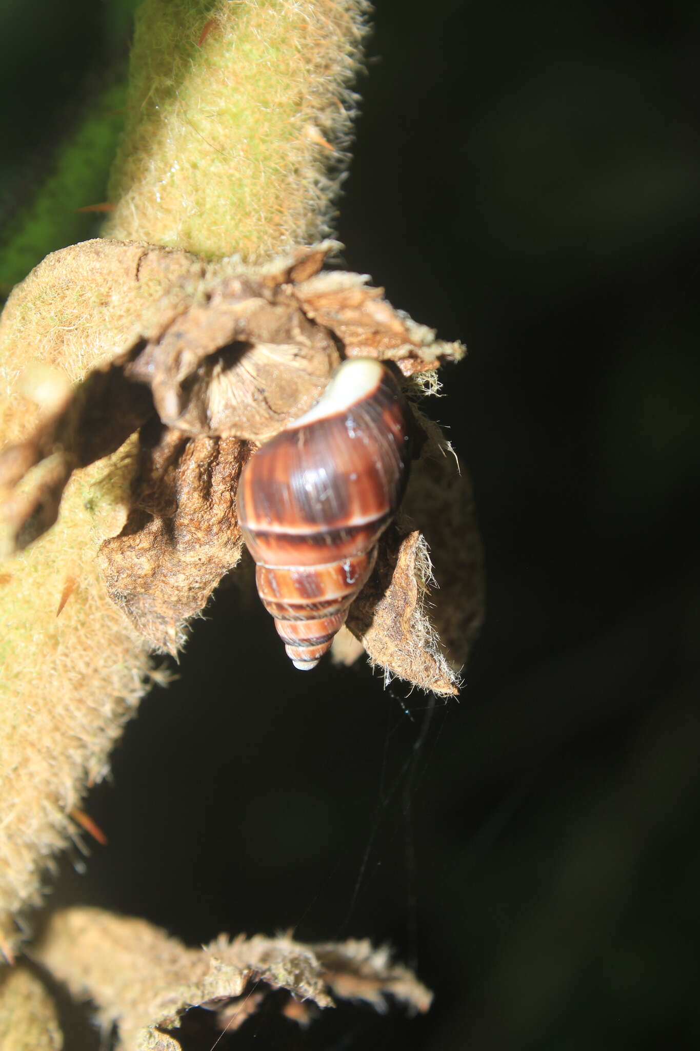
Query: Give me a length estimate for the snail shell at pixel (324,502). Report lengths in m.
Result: 0.020 metres.
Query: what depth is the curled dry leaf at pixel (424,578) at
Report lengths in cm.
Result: 6.4 centimetres.
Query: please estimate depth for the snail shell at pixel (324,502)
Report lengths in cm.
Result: 5.3 centimetres.
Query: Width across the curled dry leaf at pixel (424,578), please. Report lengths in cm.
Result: 0.9 centimetres.
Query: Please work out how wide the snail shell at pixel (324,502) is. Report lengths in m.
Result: 0.010 metres.
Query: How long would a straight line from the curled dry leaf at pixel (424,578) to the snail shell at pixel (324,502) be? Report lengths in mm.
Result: 15 millimetres.
